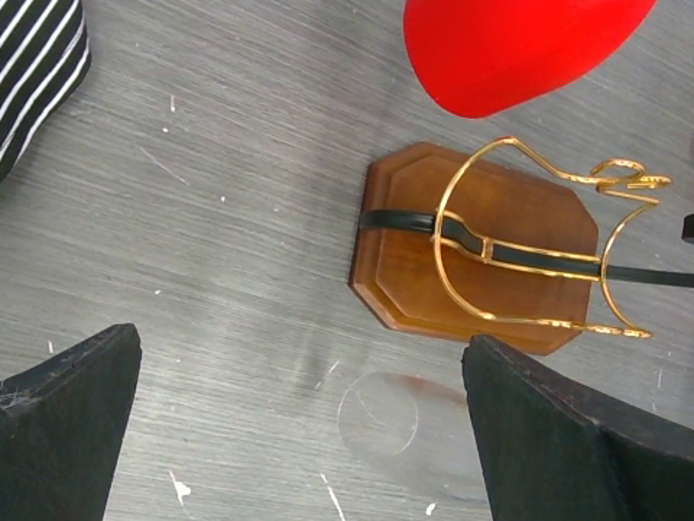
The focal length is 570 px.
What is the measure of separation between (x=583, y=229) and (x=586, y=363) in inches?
4.54

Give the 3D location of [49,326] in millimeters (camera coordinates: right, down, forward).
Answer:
(-175, 39, 320)

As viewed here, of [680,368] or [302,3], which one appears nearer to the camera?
[302,3]

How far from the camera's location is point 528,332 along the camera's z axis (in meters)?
0.45

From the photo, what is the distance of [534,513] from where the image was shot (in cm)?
10.6

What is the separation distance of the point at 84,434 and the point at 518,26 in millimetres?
225

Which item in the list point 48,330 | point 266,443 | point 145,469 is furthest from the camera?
point 266,443

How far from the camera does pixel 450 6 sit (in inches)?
10.29

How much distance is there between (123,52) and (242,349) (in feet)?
0.66

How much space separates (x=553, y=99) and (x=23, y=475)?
1.586ft

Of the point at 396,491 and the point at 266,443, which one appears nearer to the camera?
the point at 266,443

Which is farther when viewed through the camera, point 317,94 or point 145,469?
point 317,94

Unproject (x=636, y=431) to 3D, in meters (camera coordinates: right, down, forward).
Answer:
(0.043, 0.025, 0.086)

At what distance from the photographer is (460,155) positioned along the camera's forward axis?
0.43m

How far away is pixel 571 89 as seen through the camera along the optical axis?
0.49m

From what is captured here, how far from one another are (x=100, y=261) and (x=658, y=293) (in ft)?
1.56

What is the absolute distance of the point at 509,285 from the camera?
0.45 m

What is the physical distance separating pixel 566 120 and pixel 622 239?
0.384 ft

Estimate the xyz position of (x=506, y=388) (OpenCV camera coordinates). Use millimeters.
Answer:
(34, 27, 122)

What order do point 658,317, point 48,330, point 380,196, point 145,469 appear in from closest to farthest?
point 48,330 → point 145,469 → point 380,196 → point 658,317

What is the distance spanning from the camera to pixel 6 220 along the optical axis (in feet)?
1.02

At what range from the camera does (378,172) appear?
402 mm

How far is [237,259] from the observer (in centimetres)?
36.8
